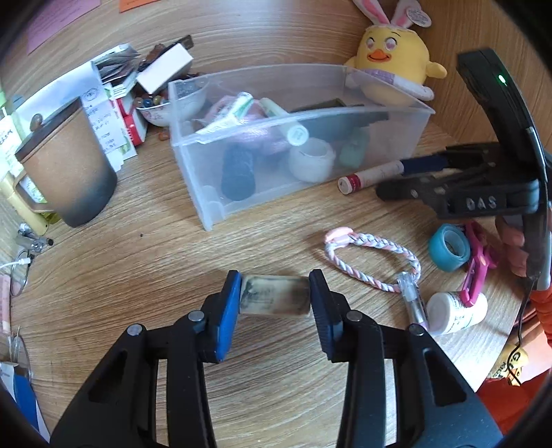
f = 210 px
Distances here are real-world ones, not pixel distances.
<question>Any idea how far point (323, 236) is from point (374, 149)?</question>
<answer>About 10.2 cm</answer>
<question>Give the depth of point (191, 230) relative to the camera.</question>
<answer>About 15.5 cm</answer>
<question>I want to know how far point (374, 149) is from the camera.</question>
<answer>About 17.6 cm</answer>
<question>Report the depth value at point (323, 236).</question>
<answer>About 15.3 cm</answer>
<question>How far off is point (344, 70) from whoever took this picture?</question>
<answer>About 24.6 cm</answer>
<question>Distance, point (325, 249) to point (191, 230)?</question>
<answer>About 10.0 cm</answer>
